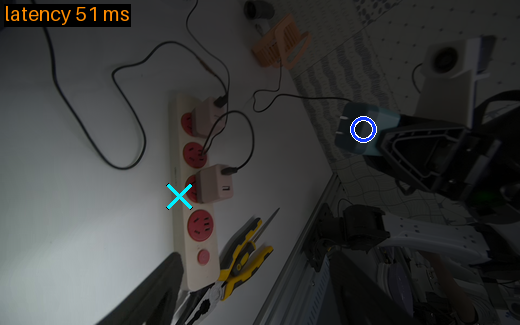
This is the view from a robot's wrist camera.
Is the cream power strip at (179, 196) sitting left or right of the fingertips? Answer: left
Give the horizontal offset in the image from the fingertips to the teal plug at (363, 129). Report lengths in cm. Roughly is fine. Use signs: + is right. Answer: +10
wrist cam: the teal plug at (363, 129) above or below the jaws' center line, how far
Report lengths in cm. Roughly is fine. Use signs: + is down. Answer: -4
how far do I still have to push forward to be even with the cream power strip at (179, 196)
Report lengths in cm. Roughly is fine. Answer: 12
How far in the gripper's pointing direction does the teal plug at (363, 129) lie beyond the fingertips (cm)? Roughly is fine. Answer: 10
